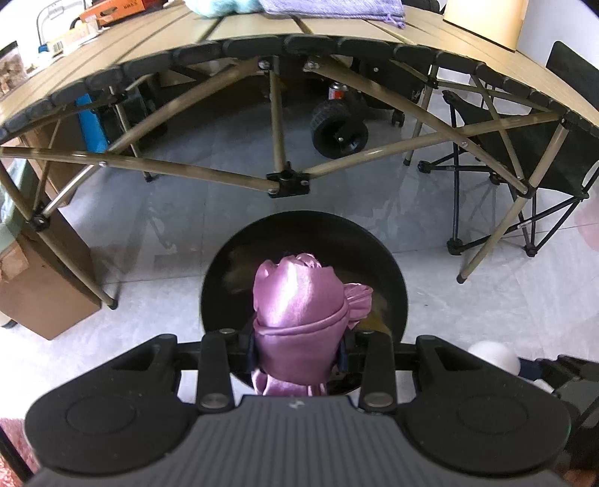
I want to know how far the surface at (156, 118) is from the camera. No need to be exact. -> 23 cm
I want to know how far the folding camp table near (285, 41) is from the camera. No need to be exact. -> 12 cm
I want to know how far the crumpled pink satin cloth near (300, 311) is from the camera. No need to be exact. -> 10 cm
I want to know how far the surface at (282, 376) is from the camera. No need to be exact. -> 10 cm
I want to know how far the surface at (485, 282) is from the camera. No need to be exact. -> 60 cm
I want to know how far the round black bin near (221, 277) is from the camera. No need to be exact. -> 31 cm
